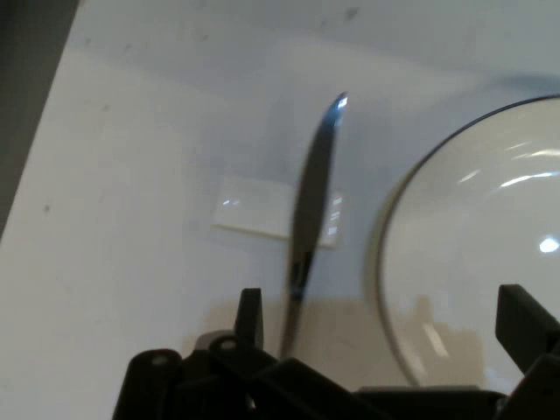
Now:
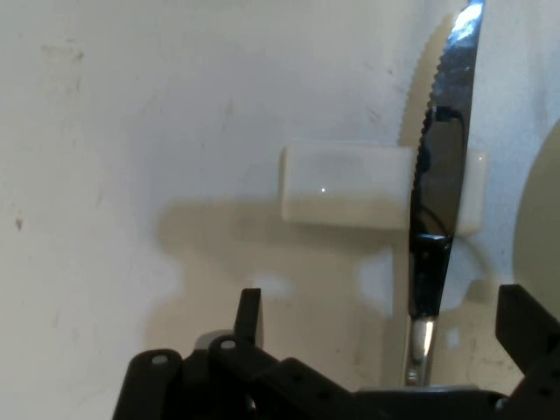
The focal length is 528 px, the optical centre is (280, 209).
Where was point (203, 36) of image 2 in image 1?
[184, 104]
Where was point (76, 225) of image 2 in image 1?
[83, 215]
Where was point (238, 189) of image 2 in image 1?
[191, 202]
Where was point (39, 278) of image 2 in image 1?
[52, 248]
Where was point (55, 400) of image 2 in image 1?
[46, 335]
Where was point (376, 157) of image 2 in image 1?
[277, 189]
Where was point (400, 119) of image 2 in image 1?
[299, 168]
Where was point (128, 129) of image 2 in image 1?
[128, 156]
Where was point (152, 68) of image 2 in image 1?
[150, 120]
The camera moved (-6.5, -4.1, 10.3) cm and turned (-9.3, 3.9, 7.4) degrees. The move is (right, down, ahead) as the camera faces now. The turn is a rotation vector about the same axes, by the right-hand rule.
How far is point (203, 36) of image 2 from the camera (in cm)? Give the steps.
Same point in image 1: (184, 104)
Lens distortion: small
Without the rotation = (184, 104) rotated by (9.3, -3.9, -7.4) degrees = (122, 26)
Shift in x = 122 - 203 = -81 px
Pixels from centre = 122 - 280 = -158 px
Depth = (focal length * move right - pixels from centre * move ahead) / shift = (528 * (-6.5) - (-158) * 10.3) / (-81) = (-3432 - (-1627.4)) / (-81) = -1804.6 / (-81) = 22.3 cm
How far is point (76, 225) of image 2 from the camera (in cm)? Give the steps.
Same point in image 1: (83, 215)
Lens distortion: small
Without the rotation = (83, 215) rotated by (9.3, -3.9, -7.4) degrees = (36, 157)
Shift in y = 157 - 225 = -68 px
Pixels from centre = 157 - 209 = -52 px
Depth = (focal length * move down - pixels from centre * move ahead) / shift = (528 * (-4.1) - (-52) * 10.3) / (-68) = (-2164.8 - (-535.6)) / (-68) = -1629.2 / (-68) = 24.0 cm
